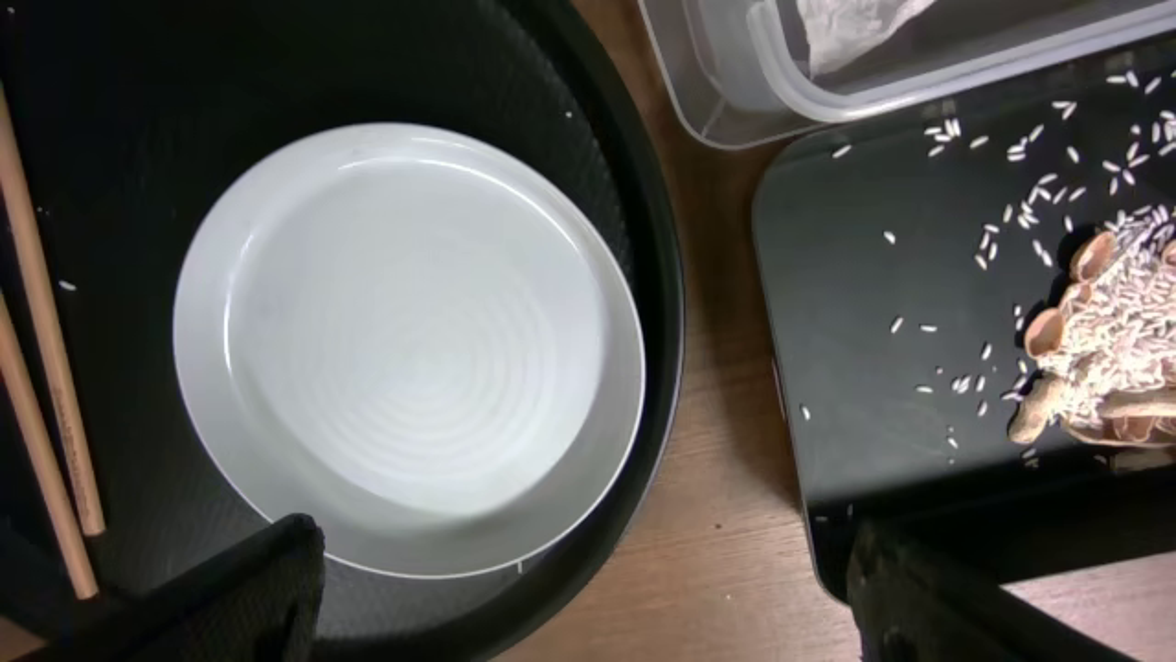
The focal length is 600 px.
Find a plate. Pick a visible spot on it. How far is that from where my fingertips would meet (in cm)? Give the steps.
Where the fingertips would meet: pixel (581, 549), depth ≈ 9.5 cm
Plate: pixel (407, 330), depth ≈ 24.9 cm
Forward = object depth − fingertip depth = 24.9 − 9.5 = 15.4 cm
Right of the fingertips ≈ -7.3 cm
Down from the fingertips ≈ -3.5 cm
Total distance = √(forward² + right² + down²) = √(15.4² + (-7.3)² + (-3.5)²) = 17.4 cm
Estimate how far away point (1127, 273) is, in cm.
23.5
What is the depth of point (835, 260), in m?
0.240
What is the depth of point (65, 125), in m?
0.234
